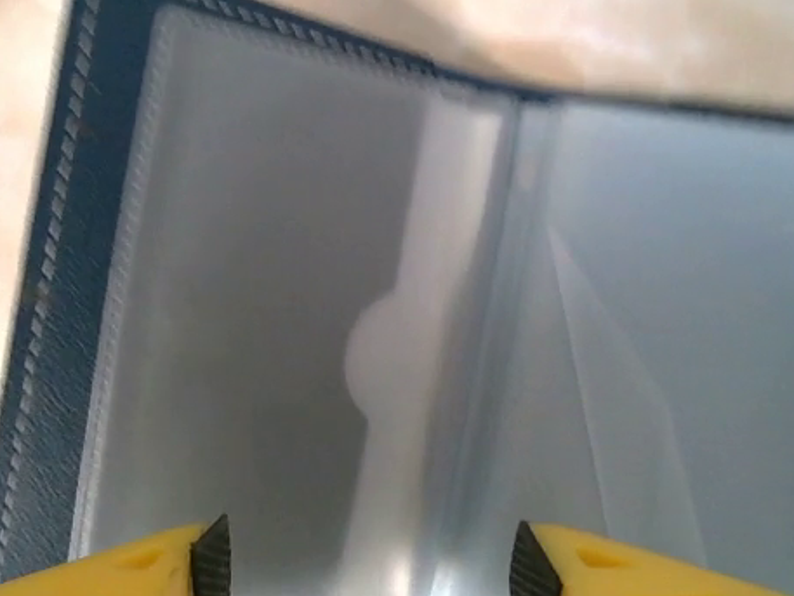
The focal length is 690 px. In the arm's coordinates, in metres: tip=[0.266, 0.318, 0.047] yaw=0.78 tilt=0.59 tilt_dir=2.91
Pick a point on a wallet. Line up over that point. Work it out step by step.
Wallet: at (377, 304)
Where the gripper would land: (422, 505)
Error right in the image ≈ -0.007 m
Error up in the image ≈ 0.036 m
Image right, in the arm's axes = (cos(yaw), sin(yaw)) = (cos(0.78), sin(0.78)) = (0.711, 0.703)
Image up, in the arm's axes = (-sin(yaw), cos(yaw)) = (-0.703, 0.711)
Move = error right * image right + error up * image up = -0.007 * (0.711, 0.703) + 0.036 * (-0.703, 0.711) = (-0.030, 0.021) m
Goal = tip + move = (0.266, 0.318) + (-0.030, 0.021) = (0.236, 0.339) m
Length of the move = sqrt((-0.030)^2 + 0.021^2) = 0.037 m
Lined up before moving (within 0.02 m)? 0.037 >= 0.02, so no
